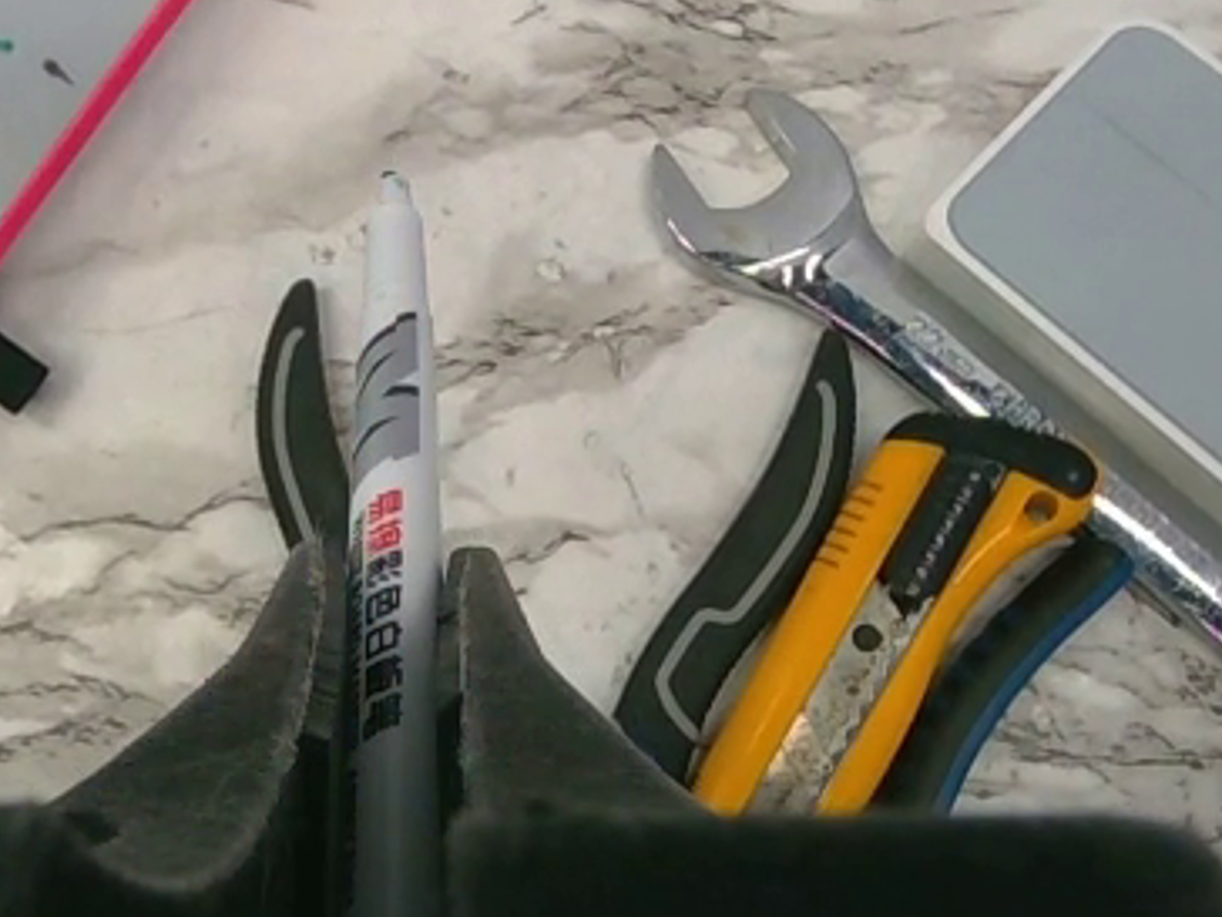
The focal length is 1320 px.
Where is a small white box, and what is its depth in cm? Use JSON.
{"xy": [1193, 263], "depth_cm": 25.8}
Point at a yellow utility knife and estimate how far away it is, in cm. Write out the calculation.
Position in the image: (955, 498)
Edge pixels: (809, 771), (1014, 428)
Span in pixels = √((1014 - 809)² + (771 - 428)²) = 400 px
Physical span ≈ 7.7 cm
Depth = focal length · physical span / span in pixels = 1320 · 7.7 / 400 = 25.4 cm
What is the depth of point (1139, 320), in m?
0.26
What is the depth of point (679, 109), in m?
0.30
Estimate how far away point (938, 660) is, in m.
0.25
